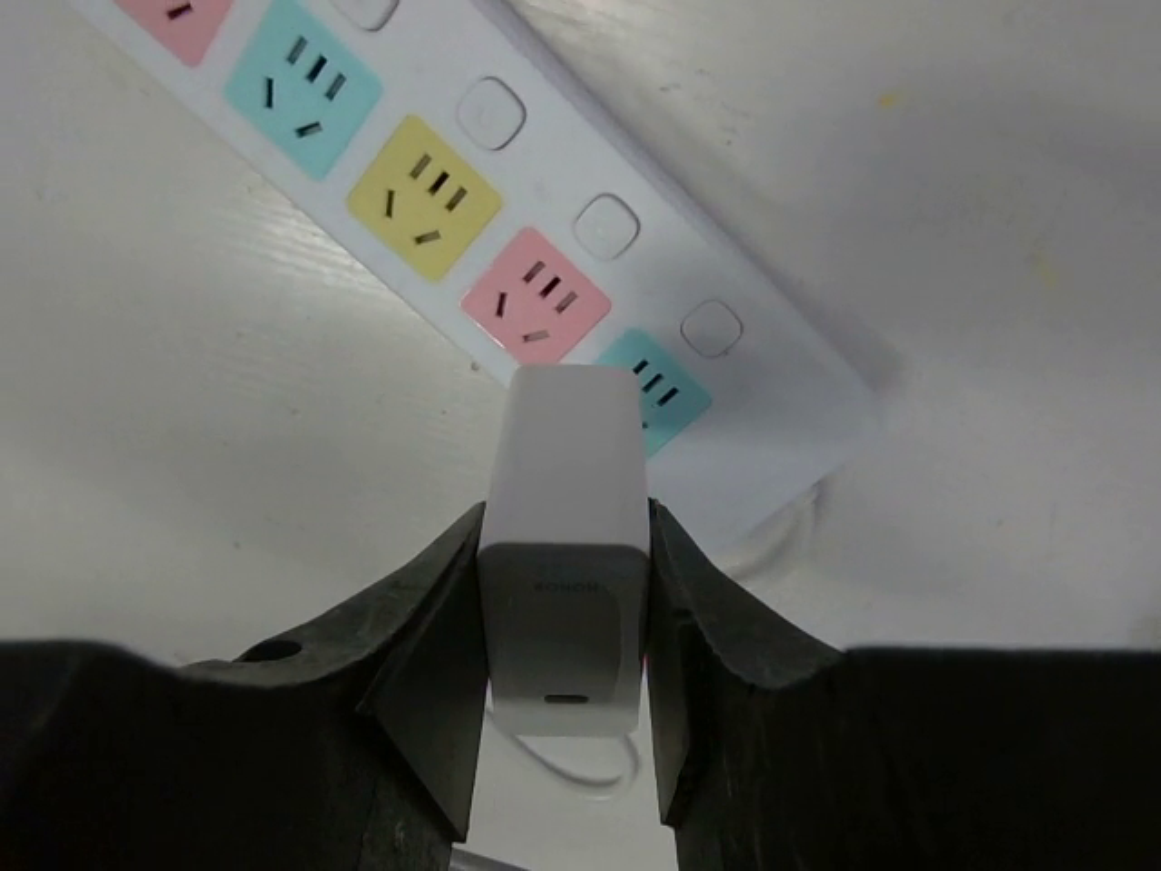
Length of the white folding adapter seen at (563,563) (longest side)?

It's about 7.5 cm long.

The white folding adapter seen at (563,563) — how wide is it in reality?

Around 2.7 cm across.

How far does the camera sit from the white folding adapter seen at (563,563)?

About 11.5 cm from the camera.

